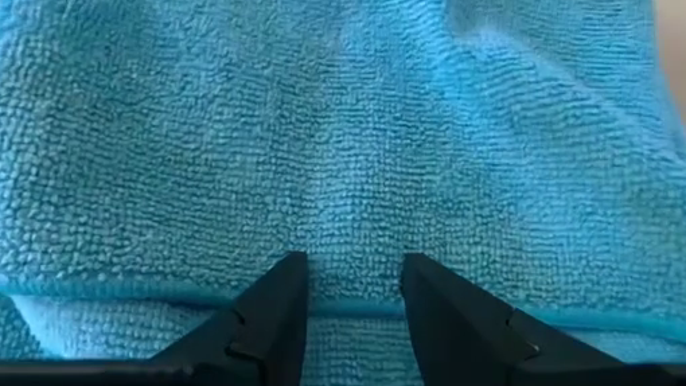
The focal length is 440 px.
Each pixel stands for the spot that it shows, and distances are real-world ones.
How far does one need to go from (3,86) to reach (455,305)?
10.8 centimetres

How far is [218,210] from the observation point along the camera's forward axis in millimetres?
106

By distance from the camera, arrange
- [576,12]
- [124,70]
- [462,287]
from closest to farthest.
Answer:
[462,287] < [124,70] < [576,12]

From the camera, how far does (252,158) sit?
0.112 meters

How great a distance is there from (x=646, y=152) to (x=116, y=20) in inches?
5.78

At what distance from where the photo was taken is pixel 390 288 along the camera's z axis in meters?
0.105

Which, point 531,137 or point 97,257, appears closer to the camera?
point 97,257

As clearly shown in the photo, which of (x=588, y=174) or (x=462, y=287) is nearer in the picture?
(x=462, y=287)

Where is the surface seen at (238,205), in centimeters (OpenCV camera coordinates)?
(-2.6, 0.3, 10.7)

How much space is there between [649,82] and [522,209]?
62 mm

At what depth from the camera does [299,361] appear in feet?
0.284

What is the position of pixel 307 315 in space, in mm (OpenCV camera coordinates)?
(-8, 27, 95)

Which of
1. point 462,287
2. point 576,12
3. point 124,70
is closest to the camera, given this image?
point 462,287

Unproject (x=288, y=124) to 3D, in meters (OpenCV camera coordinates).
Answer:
(-0.015, -0.019, 0.118)

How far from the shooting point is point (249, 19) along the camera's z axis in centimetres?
12.8

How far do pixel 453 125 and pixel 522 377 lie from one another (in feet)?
0.265

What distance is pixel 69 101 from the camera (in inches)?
3.98

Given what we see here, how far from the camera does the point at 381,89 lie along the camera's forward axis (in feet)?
0.415

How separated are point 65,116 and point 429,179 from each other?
92 mm

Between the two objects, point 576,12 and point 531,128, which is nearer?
point 531,128

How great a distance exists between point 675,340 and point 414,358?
67 mm

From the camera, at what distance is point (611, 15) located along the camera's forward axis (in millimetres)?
145

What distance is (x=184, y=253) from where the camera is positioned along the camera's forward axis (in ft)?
0.323
